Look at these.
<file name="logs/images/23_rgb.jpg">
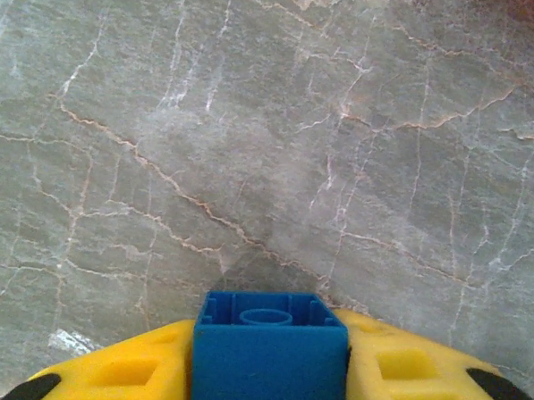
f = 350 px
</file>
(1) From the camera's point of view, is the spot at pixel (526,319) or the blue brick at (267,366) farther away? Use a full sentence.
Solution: Between the blue brick at (267,366) and the spot at pixel (526,319), the one lying at greater depth is the spot at pixel (526,319).
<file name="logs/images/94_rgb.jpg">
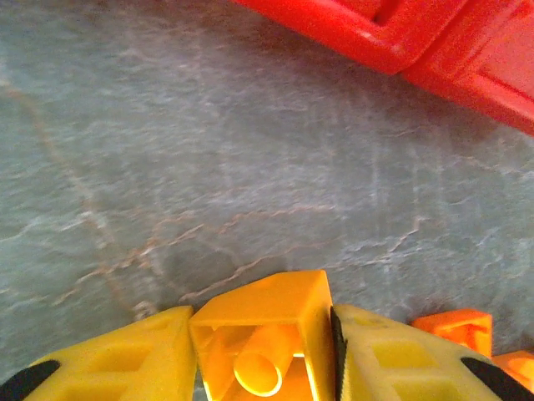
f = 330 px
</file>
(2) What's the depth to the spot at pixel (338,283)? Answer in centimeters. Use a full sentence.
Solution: Measured from the camera, the spot at pixel (338,283) is 11.6 centimeters away.
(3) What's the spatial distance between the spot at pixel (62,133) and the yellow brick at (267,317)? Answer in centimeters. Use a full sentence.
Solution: The spot at pixel (62,133) and the yellow brick at (267,317) are 6.7 centimeters apart.
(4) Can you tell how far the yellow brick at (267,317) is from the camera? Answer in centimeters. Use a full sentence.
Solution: The yellow brick at (267,317) appears at a camera distance of 7.5 centimeters.
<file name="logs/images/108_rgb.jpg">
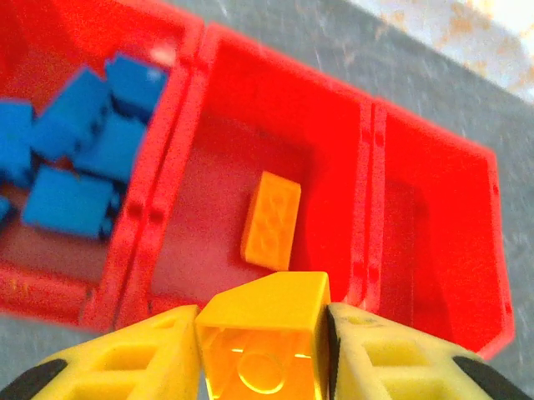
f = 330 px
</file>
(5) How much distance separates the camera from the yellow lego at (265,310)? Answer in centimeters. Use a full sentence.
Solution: From the viewpoint of this photo, the yellow lego at (265,310) is 8.1 centimeters away.
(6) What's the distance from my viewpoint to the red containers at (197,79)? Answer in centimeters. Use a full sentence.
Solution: The estimated depth of the red containers at (197,79) from the camera is 18.0 centimeters.
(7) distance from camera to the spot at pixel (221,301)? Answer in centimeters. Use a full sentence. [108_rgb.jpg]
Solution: Along the camera's viewing axis, the spot at pixel (221,301) is 8.8 centimeters out.
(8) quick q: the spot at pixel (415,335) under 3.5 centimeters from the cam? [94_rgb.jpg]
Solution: No.
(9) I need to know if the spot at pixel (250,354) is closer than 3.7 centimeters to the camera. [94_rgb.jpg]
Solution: No.
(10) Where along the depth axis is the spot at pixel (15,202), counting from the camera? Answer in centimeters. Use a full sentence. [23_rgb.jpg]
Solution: Along the camera's viewing axis, the spot at pixel (15,202) is 9.5 centimeters out.
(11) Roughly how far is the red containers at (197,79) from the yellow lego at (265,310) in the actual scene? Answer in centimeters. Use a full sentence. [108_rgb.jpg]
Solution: Measured in 3D, the distance from the red containers at (197,79) to the yellow lego at (265,310) is 14.1 centimeters.
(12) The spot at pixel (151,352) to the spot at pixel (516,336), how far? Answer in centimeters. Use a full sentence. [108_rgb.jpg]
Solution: The straight-line distance between the spot at pixel (151,352) and the spot at pixel (516,336) is 38.6 centimeters.
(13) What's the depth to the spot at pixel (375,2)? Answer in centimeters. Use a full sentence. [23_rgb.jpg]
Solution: The distance between the lens and the spot at pixel (375,2) is 11.1 centimeters.
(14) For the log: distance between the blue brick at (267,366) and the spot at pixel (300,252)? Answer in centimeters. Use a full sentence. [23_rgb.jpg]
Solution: Going straight from the blue brick at (267,366) to the spot at pixel (300,252) covers 3.7 centimeters.
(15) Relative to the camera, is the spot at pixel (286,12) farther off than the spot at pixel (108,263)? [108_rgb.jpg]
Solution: Yes.
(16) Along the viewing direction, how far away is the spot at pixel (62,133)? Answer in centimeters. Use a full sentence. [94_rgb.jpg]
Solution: The image puts the spot at pixel (62,133) at a depth of 8.0 centimeters.
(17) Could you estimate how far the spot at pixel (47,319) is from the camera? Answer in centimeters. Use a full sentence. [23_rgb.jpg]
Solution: The spot at pixel (47,319) appears at a camera distance of 9.5 centimeters.
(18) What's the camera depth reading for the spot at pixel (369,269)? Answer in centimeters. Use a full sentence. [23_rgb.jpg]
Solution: The spot at pixel (369,269) lies at roughly 10.7 centimeters from the camera.
